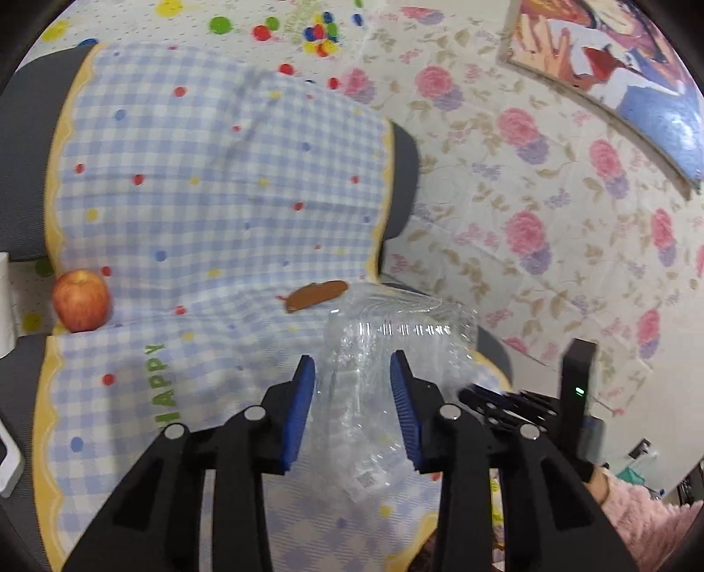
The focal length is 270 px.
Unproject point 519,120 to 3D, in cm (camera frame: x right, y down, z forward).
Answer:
(42.2, -44.1, 47.1)

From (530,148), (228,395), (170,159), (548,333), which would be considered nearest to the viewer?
(228,395)

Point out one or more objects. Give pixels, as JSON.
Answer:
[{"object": "fuzzy pink sleeve", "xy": [650, 521]}]

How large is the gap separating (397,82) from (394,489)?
2.877ft

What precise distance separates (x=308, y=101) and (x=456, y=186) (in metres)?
0.429

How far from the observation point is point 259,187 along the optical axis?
0.342m

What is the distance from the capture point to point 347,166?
0.438 m

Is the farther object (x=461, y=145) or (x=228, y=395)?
(x=461, y=145)

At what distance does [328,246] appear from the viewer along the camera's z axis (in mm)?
488

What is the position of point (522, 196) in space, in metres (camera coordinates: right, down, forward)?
(0.421, -0.248, 0.534)

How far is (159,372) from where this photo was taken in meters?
0.203

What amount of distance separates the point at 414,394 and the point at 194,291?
34.6 cm

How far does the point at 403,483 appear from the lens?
0.648 feet

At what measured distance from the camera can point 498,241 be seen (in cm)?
59.7

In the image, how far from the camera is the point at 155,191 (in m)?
0.230

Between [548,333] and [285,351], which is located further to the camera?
[548,333]

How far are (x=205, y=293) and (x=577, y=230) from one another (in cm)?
79.5

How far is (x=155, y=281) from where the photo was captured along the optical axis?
282 millimetres
